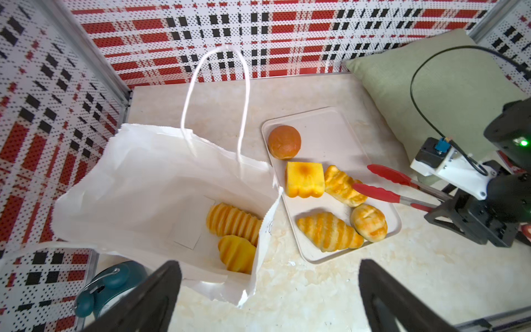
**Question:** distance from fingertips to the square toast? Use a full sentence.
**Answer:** The separation between the fingertips and the square toast measures 36.2 centimetres.

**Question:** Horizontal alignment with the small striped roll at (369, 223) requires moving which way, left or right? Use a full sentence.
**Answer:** The small striped roll at (369, 223) is positioned to the gripper's right.

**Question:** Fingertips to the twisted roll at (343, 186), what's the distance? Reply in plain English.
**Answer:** Straight-line range from the fingertips to the twisted roll at (343, 186): 40.4 centimetres.

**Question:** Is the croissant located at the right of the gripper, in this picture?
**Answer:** Yes.

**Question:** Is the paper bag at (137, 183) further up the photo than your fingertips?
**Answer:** Yes.

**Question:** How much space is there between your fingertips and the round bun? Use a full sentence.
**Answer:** The gap from the gripper tips to the round bun is around 41.3 centimetres.

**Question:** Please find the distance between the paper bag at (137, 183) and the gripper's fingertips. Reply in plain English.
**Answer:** Straight-line range from the fingertips to the paper bag: 27.9 centimetres.

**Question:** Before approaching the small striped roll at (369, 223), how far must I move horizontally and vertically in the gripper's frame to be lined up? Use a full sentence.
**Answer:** The sideways and vertical offset from the gripper's axis to the small striped roll at (369, 223) is 22.6 centimetres right and 20.9 centimetres down.

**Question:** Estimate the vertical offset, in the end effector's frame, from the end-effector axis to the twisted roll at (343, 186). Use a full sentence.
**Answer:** The gripper's vertical error to the twisted roll at (343, 186), expressed in its own frame, is 16.2 centimetres down.

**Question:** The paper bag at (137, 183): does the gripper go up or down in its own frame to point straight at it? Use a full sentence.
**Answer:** To aim directly at the paper bag at (137, 183), the end effector must shift, in its own frame, down.

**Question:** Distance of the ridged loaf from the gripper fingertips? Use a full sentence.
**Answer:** Measured at the fingertips, my distance to the ridged loaf is 32.9 centimetres.

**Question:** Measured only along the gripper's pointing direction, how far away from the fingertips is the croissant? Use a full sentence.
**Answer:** Counting only the direction the gripper points, the croissant is ahead of the jaw tips by 23.1 centimetres.

